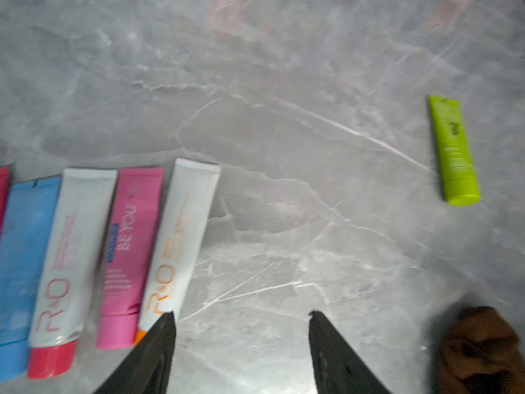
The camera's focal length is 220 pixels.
Suppose the camera were aimed squarely at the blue tube located at column 32, row 199. Which way, left or right, should it pan to center the green toothpaste tube located at column 459, row 179?
Answer:
right
In the camera view, does sliding the green toothpaste tube located at column 459, row 179 away from the red cap located at column 50, row 360 mean moving it right or left?
Answer:
right
Suppose the pink tube located at column 137, row 194 and the red cap located at column 50, row 360 swapped positions. From the camera's view, which side of the pink tube located at column 137, row 194 would the red cap located at column 50, row 360 sit on, right or left?
Answer:
right
Is the left half of the image free of the brown cloth located at column 481, row 360?
Answer:
yes
Were the two exactly the same model, which would appear bigger in this gripper's view, the green toothpaste tube located at column 459, row 179 or the red cap located at column 50, row 360?
Answer:
the red cap
Which way do you tap the pink tube located at column 137, row 194, right or left in this view, to close the gap between it and the blue tube located at column 32, row 199?
Answer:
left
